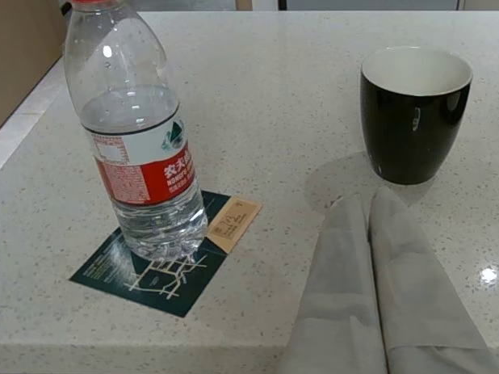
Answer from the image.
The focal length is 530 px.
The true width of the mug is 8.2 centimetres.
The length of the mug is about 12.3 centimetres.
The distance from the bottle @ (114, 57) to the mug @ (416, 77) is 27.5 centimetres.
